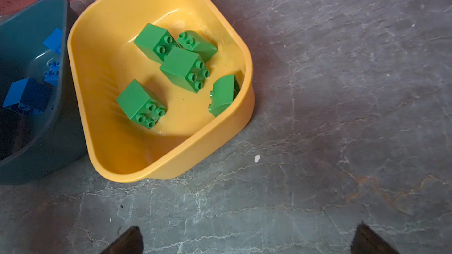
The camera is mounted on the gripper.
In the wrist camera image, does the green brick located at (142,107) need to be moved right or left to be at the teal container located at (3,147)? left
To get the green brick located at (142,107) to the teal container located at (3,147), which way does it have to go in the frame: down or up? down
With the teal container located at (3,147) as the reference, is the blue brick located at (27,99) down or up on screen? up
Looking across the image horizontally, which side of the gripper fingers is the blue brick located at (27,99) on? left
